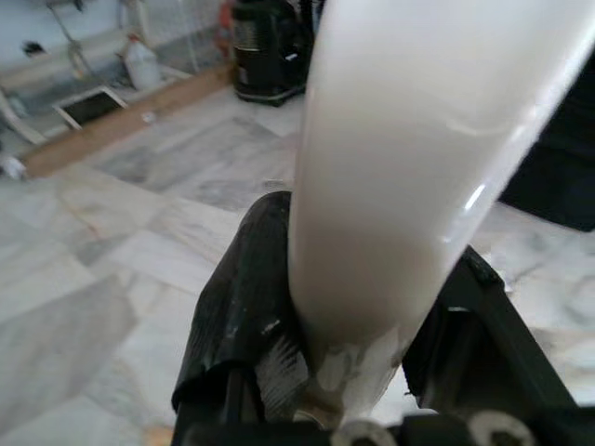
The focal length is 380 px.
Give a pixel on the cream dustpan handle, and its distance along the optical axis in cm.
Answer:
(409, 139), 7.4 cm

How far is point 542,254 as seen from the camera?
3.290 feet

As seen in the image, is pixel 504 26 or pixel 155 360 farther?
pixel 155 360

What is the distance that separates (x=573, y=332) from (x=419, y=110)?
100.8 cm

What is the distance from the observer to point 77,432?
2.565ft

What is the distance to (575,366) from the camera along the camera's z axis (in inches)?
31.25

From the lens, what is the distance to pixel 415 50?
0.226 ft

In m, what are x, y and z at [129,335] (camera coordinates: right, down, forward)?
(-0.404, 0.278, 0.906)

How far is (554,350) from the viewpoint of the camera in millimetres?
815

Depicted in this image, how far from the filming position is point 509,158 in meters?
0.079

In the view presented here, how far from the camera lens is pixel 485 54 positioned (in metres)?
0.068

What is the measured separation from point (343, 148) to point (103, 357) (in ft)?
3.209

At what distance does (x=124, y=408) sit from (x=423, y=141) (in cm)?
92.6

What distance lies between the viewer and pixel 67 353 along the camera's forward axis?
2.918ft

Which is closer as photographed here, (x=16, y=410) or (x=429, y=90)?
(x=429, y=90)

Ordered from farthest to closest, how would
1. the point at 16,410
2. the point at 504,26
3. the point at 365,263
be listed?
the point at 16,410 → the point at 365,263 → the point at 504,26

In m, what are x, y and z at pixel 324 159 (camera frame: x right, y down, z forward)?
(0.006, -0.013, 0.083)
